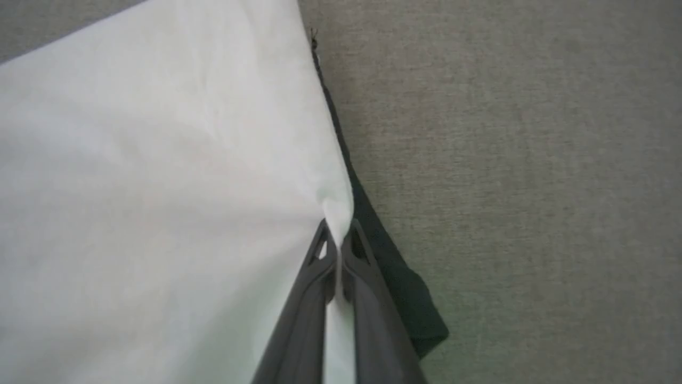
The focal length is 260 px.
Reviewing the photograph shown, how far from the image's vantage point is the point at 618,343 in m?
0.115

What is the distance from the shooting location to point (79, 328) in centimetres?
12.2

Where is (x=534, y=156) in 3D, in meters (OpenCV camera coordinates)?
(0.094, -0.017, 0.124)

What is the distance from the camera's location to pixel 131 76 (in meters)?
0.134

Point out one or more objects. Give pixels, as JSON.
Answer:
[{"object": "black sleeve", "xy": [394, 277]}]

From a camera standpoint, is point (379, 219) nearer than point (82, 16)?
Yes

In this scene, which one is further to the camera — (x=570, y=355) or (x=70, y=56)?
(x=70, y=56)

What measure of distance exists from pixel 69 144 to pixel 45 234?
48mm

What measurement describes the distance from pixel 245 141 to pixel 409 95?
0.082 metres

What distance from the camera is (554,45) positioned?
0.449 ft

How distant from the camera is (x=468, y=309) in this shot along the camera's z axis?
0.375 feet

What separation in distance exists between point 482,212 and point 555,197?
0.038 m

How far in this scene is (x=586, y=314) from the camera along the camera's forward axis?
0.116 meters

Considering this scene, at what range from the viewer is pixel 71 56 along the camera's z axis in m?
0.135

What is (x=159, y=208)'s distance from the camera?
5.09 inches

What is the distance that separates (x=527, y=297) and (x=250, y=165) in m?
0.141

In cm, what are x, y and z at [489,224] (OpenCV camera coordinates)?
(6.9, 1.5, 11.8)
